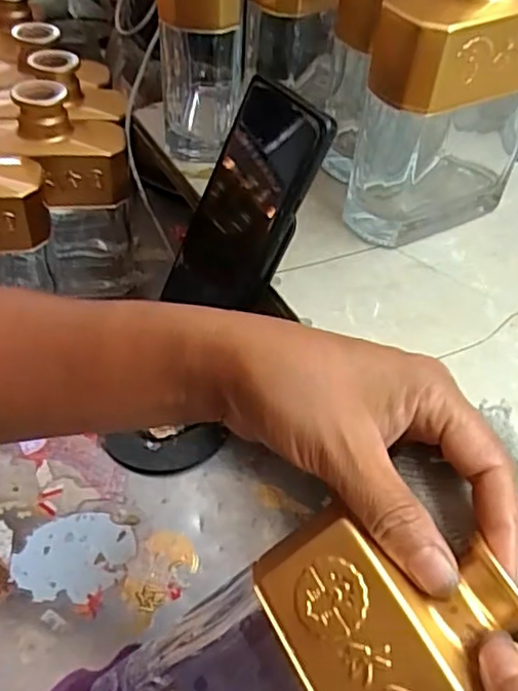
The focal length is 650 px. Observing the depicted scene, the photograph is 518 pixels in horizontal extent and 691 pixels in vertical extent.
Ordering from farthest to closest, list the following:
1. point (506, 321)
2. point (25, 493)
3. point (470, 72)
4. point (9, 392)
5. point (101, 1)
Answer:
1. point (101, 1)
2. point (25, 493)
3. point (506, 321)
4. point (470, 72)
5. point (9, 392)

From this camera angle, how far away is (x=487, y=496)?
0.235m

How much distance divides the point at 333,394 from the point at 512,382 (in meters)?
0.149

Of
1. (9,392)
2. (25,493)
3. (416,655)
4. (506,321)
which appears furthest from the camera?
(25,493)

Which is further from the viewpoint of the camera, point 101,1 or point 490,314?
point 101,1

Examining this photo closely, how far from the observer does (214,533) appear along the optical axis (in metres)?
0.411

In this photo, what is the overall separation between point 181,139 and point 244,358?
0.900 ft

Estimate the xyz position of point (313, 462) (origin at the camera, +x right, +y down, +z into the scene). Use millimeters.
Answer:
(20, 43, 238)

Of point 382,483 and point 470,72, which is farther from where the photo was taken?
point 470,72

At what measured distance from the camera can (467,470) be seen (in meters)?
0.240

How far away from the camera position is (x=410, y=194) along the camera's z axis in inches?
16.42

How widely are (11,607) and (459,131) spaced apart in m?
0.426

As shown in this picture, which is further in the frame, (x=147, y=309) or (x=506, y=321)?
(x=506, y=321)

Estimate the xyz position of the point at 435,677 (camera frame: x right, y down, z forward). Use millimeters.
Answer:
(57, 107, 208)

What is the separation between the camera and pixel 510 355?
1.167 ft

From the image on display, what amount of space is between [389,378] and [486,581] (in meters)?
0.078

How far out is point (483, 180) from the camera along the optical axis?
0.432 metres

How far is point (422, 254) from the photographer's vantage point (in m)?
0.411

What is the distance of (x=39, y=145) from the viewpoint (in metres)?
0.453

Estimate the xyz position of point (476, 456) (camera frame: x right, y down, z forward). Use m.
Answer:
(0.080, 0.041, 0.237)

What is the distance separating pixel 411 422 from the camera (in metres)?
0.246

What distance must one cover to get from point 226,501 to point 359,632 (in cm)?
21.3

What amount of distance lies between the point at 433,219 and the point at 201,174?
160 mm
